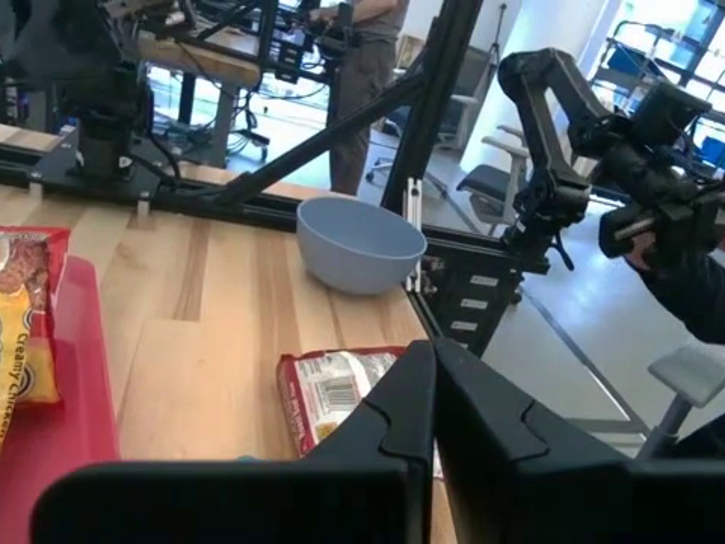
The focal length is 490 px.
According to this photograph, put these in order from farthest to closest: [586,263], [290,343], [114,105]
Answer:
[586,263] > [114,105] > [290,343]

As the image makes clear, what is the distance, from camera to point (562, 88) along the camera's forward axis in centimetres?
72.4

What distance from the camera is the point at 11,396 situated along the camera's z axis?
0.895ft

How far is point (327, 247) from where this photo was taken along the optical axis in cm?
49.9

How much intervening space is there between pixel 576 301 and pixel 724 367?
2.26m

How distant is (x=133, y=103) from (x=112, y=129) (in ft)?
0.13

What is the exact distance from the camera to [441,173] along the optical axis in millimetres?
3677

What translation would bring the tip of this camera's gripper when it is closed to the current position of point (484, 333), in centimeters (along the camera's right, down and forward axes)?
(18.4, 8.1, 68.8)

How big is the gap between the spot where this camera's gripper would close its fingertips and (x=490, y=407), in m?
0.04

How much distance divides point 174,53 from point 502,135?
1.79 metres

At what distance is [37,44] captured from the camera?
0.32 m

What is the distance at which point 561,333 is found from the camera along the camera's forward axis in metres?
2.51

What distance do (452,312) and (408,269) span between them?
0.864 ft

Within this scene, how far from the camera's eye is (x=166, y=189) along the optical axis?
611 millimetres

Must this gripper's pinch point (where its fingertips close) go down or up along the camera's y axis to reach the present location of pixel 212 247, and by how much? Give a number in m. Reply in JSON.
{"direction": "up", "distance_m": 0.048}

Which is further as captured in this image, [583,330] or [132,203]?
[583,330]

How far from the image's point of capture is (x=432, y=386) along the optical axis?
80 millimetres

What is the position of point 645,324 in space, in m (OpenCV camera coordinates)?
(1.762, 0.324, 2.920)

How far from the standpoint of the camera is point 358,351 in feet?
1.31

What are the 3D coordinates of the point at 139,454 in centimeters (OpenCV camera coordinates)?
(-14.0, 11.5, 31.4)

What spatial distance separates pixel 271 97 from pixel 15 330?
364.5 cm

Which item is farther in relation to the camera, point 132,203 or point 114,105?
point 132,203

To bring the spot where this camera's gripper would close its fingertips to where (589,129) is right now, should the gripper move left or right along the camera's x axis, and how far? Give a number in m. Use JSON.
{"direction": "right", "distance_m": 0.287}

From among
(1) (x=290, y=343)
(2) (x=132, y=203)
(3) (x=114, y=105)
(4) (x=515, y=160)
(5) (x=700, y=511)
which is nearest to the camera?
(5) (x=700, y=511)

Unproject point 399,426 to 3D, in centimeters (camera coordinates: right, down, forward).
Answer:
(0.5, 2.1, 6.6)

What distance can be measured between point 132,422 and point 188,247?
0.26m

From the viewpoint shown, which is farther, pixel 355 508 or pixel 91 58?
pixel 91 58
